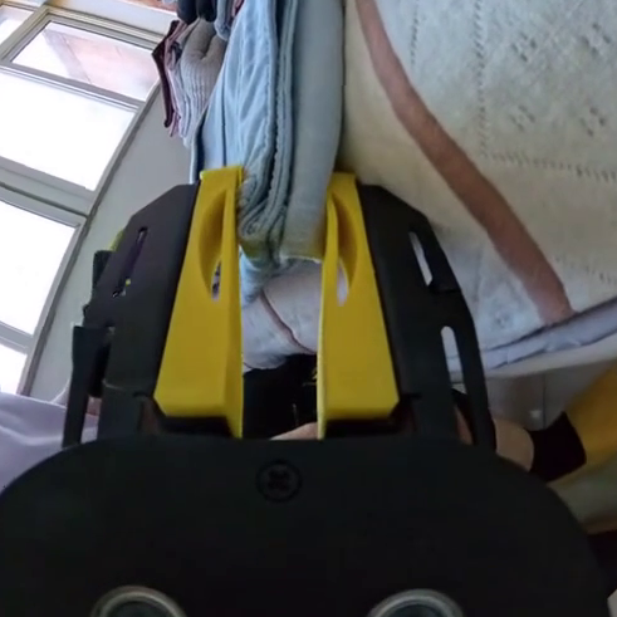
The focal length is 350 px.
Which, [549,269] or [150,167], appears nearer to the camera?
[549,269]

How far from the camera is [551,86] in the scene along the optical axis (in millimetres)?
60

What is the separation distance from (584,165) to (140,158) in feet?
6.217

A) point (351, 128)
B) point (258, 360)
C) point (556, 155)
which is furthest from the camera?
point (258, 360)

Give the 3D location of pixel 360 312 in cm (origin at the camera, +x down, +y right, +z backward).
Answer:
(0.1, 1.2, -8.0)

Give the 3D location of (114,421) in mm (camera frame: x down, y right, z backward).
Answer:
(24, -37, -62)

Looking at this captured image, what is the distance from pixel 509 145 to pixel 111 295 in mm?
110

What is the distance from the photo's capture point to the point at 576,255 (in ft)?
0.277

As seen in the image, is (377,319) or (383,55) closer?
(377,319)

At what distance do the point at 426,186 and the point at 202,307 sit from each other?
3.14 inches

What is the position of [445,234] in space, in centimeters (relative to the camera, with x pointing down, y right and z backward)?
(-2.4, 4.7, -11.4)

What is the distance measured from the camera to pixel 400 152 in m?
0.108

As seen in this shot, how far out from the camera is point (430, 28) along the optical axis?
0.079 metres

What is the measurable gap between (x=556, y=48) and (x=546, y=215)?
0.147ft

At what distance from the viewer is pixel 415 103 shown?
0.095m

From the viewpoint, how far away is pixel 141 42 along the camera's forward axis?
1859 millimetres

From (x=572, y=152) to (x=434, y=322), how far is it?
0.179 feet

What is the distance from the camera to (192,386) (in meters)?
0.068

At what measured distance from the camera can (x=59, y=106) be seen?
1572 millimetres

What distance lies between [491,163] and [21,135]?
235.5 centimetres

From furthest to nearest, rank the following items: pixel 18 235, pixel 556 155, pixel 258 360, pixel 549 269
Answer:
1. pixel 18 235
2. pixel 258 360
3. pixel 549 269
4. pixel 556 155

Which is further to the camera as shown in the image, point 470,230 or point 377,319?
point 470,230

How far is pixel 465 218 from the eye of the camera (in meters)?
0.105
